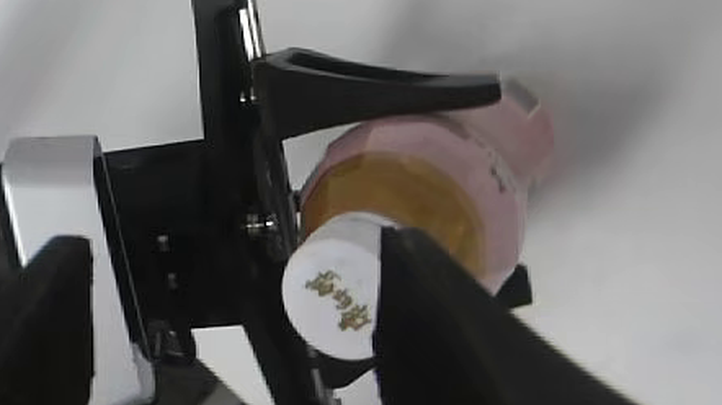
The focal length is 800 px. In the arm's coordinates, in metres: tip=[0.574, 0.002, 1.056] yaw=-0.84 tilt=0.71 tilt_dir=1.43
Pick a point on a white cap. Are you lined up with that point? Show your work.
White cap: at (332, 271)
Spot straight below the gripper: (364, 259)
Gap right in the picture ≈ -0.007 m
Gap up in the picture ≈ -0.003 m
Picture right, in the arm's axes = (cos(yaw), sin(yaw)) = (cos(-0.84), sin(-0.84)) = (0.667, -0.745)
Picture up, in the arm's axes = (-sin(yaw), cos(yaw)) = (0.745, 0.667)
Move = gap right · picture right + gap up · picture up = -0.007 · (0.667, -0.745) + (-0.003) · (0.745, 0.667) = (-0.007, 0.003) m
Goal = tip + move = (0.574, 0.002) + (-0.007, 0.003) = (0.567, 0.005) m
Length of the move = √((-0.007)² + 0.003²) = 0.008 m
Lined up (within 0.02 m)? 0.008 < 0.02, so yes
